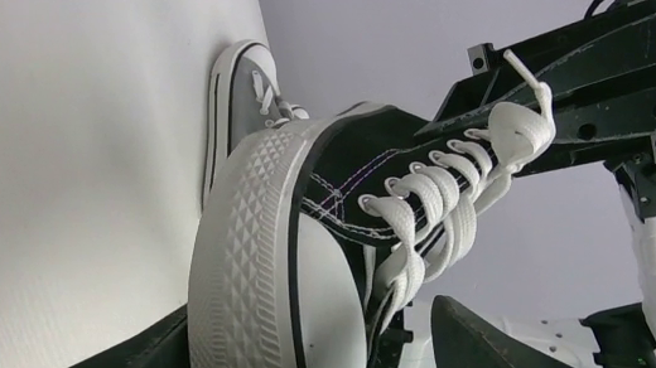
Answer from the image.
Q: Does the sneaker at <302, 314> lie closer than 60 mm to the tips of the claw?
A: Yes.
